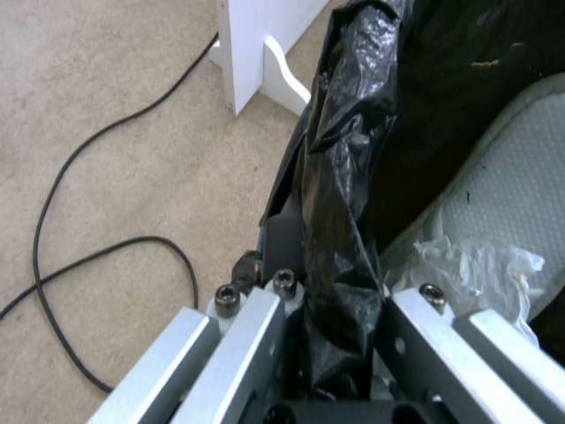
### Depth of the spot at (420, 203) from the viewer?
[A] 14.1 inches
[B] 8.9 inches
B

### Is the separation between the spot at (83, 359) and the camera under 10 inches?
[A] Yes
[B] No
B

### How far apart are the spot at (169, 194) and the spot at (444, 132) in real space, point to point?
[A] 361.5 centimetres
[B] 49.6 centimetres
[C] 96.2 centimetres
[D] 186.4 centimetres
B

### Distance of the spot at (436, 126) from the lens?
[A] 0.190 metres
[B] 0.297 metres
A

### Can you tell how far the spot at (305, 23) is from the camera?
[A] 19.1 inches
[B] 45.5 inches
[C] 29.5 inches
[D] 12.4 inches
C

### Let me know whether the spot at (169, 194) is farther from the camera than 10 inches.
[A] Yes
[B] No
A

